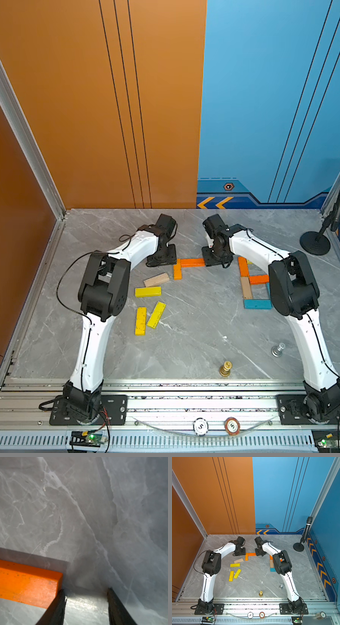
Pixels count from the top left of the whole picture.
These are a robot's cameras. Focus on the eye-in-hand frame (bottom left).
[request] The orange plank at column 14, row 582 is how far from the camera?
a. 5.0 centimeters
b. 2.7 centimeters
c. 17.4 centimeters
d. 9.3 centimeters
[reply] d. 9.3 centimeters
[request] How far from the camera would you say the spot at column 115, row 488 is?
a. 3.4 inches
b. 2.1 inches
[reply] a. 3.4 inches
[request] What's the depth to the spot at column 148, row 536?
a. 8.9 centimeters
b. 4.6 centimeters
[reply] a. 8.9 centimeters
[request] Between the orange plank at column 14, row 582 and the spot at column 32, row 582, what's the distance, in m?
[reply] 0.018 meters
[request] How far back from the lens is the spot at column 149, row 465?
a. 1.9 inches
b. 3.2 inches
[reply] b. 3.2 inches
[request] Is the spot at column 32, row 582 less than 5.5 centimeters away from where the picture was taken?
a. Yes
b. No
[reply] b. No
